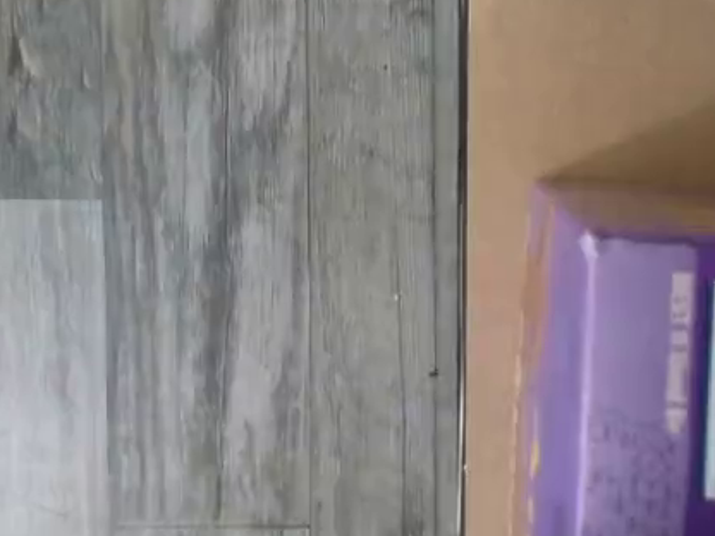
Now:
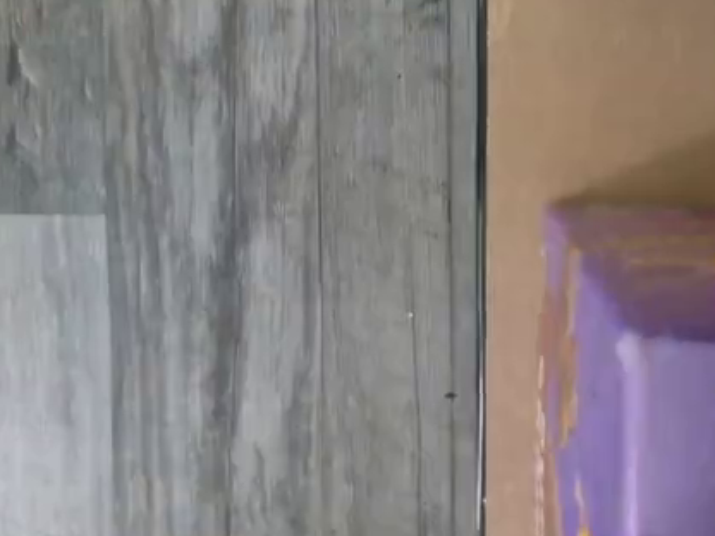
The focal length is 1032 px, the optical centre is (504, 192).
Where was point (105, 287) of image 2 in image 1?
[102, 268]
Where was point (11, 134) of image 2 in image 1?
[12, 122]
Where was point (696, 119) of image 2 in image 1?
[665, 103]
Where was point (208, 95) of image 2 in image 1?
[202, 83]
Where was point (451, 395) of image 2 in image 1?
[434, 374]
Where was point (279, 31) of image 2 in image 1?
[270, 23]
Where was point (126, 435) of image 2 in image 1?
[121, 411]
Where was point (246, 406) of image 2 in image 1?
[237, 383]
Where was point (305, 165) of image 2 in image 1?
[294, 151]
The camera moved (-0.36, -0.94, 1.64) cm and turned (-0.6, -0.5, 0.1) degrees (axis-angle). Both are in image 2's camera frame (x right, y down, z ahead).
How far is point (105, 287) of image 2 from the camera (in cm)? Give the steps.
In image 1: (102, 268)
Lens distortion: small
With the camera's turn undone = (102, 268) rotated by (0.6, 0.5, -0.1) degrees = (113, 258)
Shift in y = 258 - 287 = -29 px
Pixels from centre = 258 - 192 = 66 px
Depth = (focal length * move down - pixels from centre * move ahead) / shift = (1032 * (-0.94) - 66 * 1.64) / (-29) = (-970.08 - 108.24) / (-29) = -1078.32 / (-29) = 37.2 cm
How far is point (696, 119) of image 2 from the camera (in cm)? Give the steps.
In image 1: (665, 103)
Lens distortion: small
With the camera's turn undone = (665, 103) rotated by (0.6, 0.5, -0.1) degrees = (674, 92)
Shift in y = 92 - 119 = -27 px
Pixels from centre = 92 - 192 = -100 px
Depth = (focal length * move down - pixels from centre * move ahead) / shift = (1032 * (-0.94) - (-100) * 1.64) / (-27) = (-970.08 - (-164)) / (-27) = -806.08 / (-27) = 29.9 cm
